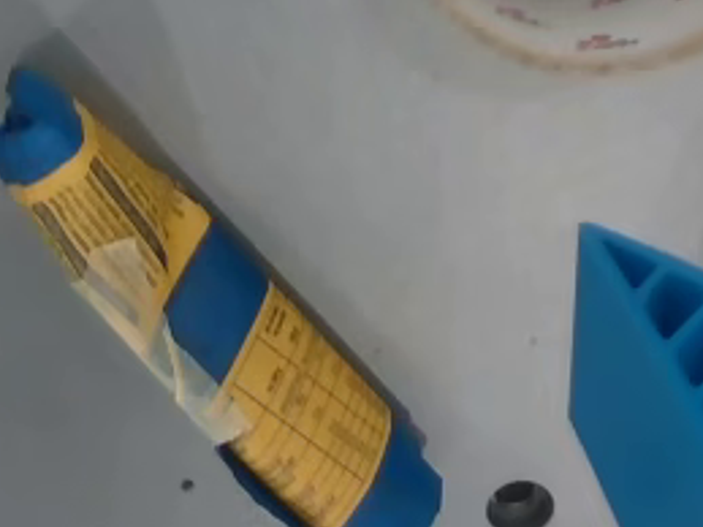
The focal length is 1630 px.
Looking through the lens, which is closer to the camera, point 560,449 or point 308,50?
point 308,50

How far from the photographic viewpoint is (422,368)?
16.71 inches

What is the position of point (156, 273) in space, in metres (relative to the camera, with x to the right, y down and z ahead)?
(-0.045, 0.002, 0.379)

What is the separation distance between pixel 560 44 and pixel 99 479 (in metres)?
0.175

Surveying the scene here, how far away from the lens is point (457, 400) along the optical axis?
429 mm

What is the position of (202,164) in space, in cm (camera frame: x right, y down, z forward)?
(-3.6, -2.4, 39.4)

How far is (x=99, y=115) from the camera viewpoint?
15.19 inches

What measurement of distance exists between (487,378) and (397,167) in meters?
0.065

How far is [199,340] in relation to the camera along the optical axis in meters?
0.383

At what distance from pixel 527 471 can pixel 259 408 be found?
8.9 centimetres

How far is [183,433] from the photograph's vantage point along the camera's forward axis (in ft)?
1.401

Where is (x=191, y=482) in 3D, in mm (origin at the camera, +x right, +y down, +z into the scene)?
(-43, 58, 434)

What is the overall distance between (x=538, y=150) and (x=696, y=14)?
0.067 metres

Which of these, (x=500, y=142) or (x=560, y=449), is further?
(x=560, y=449)

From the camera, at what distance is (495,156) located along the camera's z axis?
400 mm

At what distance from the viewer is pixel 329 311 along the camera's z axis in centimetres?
41.5

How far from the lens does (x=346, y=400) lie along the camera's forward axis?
0.405 m

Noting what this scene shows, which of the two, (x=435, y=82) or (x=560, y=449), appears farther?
(x=560, y=449)

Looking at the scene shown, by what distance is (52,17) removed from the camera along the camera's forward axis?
1.228 feet

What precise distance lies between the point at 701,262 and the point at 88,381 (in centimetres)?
15.8

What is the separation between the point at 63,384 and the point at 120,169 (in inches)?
3.05
